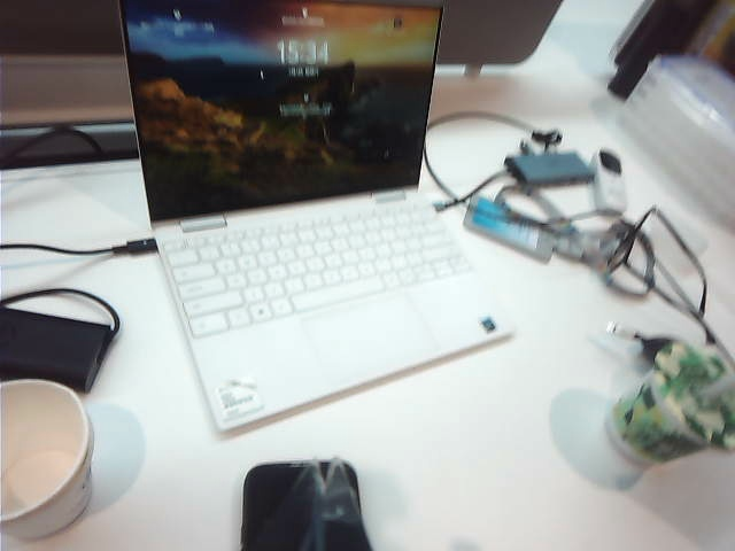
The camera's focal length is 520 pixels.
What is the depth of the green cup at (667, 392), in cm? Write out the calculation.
Real size ≈ 8.5 cm
Edge pixels: (660, 350), (679, 455)
Size in the image = √((679 − 660)² + (455 − 350)²) = 107 px
Distance from the camera = focal length × real size ÷ size in the image = 520 × 8.5 ÷ 107 = 41.3 cm
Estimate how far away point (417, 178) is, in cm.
60.9
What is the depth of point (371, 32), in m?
0.491
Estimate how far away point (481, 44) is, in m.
0.773
